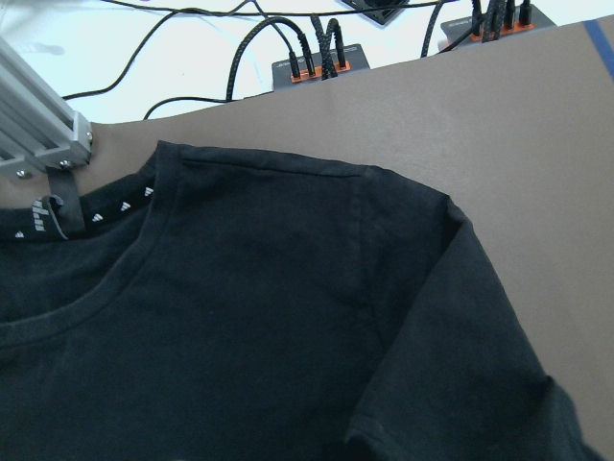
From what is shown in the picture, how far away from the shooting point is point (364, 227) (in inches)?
11.00

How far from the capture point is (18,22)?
1.827ft

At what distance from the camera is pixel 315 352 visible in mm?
255

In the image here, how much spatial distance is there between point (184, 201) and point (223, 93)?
216mm

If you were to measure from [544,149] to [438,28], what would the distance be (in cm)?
22.3

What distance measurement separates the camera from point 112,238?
0.295m

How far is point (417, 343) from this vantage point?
0.230m

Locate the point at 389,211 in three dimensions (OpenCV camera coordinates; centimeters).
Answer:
(5.2, -1.1, 28.0)

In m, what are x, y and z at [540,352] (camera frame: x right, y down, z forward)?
(0.126, 0.067, 0.241)

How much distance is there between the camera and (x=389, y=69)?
326 mm

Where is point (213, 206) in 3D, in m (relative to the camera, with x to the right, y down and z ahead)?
(-0.063, -0.015, 0.297)

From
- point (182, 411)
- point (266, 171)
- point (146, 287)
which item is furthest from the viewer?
point (266, 171)

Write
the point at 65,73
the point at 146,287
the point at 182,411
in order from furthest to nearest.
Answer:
the point at 65,73 > the point at 146,287 > the point at 182,411

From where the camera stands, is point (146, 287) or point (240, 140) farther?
point (240, 140)

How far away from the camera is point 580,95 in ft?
0.976

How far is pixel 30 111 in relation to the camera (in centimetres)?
26.7

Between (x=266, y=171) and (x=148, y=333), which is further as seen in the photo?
(x=266, y=171)

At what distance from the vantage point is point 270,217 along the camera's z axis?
29.0 cm

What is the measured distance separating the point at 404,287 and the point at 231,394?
0.384ft

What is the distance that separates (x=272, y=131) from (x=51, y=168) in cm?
15.8

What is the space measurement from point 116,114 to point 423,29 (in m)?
0.341

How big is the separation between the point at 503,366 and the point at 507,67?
20.8 cm

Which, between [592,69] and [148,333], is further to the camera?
[592,69]
